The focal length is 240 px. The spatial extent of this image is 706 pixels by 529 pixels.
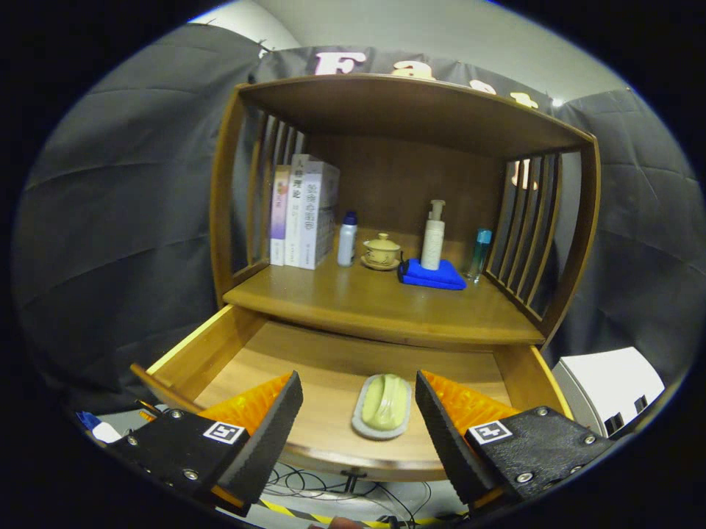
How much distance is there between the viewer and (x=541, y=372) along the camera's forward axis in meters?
0.228

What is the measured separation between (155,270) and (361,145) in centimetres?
85.8

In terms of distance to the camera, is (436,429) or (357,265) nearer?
(436,429)

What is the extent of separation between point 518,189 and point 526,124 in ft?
0.754

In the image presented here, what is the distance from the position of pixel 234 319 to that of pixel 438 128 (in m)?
0.547

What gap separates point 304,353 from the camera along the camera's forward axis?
1.267 ft

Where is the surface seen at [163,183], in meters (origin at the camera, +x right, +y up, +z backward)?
(-0.704, 0.357, -0.635)

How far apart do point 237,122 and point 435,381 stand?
418 mm

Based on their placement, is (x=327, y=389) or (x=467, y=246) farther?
(x=467, y=246)

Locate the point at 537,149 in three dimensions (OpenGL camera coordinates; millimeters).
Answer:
(358, 266, -309)

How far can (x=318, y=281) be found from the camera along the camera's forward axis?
444mm

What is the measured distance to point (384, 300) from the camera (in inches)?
15.35

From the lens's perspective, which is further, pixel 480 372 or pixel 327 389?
pixel 480 372

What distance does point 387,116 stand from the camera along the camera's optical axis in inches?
14.32

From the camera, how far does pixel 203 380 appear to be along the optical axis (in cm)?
26.0

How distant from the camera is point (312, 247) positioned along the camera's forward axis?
0.477 metres

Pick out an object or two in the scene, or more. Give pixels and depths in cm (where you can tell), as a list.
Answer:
- teal bottle (479,255): 50.6 cm
- small white bottle (347,239): 50.8 cm
- light oval dish (366,426): 23.2 cm
- folded blue cloth (432,275): 47.2 cm
- white box (609,386)
- lidded yellow cup (382,250): 50.3 cm

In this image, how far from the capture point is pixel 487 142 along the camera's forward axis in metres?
0.385
